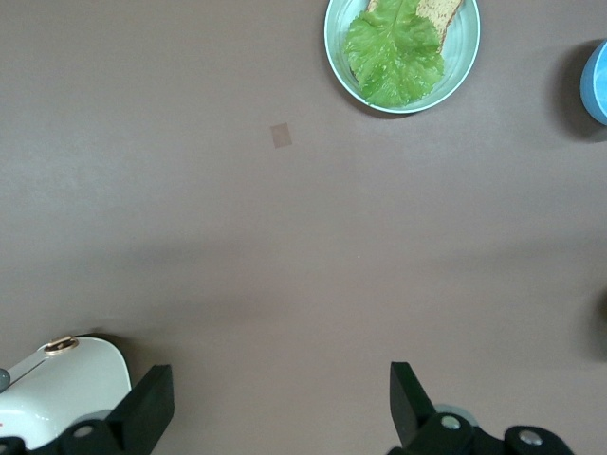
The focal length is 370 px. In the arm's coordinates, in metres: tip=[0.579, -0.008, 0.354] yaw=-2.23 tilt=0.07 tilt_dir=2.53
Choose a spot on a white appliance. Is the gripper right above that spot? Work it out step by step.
White appliance: pixel (74, 379)
Spot straight below the gripper: (298, 235)
Offset right in the image ≈ -0.271 m
Offset up in the image ≈ -0.152 m
Image right, in the arm's axes = (cos(yaw), sin(yaw)) = (cos(-2.23), sin(-2.23)) = (-0.612, -0.790)
Image up, in the arm's axes = (-sin(yaw), cos(yaw)) = (0.790, -0.612)
Move = offset right × image right + offset up × image up = -0.271 × (-0.612, -0.790) + (-0.152) × (0.790, -0.612) = (0.046, 0.307) m
New position = tip + move = (0.579, -0.008) + (0.046, 0.307) = (0.625, 0.299) m
Length of the move = √(0.046² + 0.307²) = 0.310 m
Lined up (within 0.02 m)? 0.310 ≥ 0.02, so no
